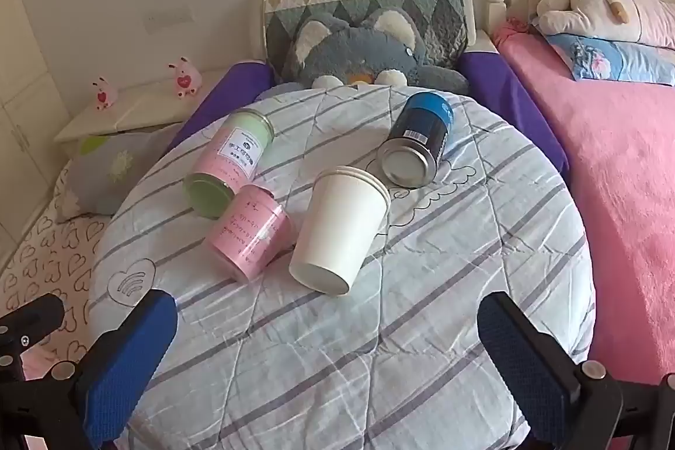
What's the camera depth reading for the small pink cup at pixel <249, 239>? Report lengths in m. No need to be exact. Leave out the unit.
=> 0.30
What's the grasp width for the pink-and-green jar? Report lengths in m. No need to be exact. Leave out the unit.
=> 0.06
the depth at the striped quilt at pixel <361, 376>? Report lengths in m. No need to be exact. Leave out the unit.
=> 0.24
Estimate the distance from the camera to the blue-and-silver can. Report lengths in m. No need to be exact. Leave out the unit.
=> 0.34
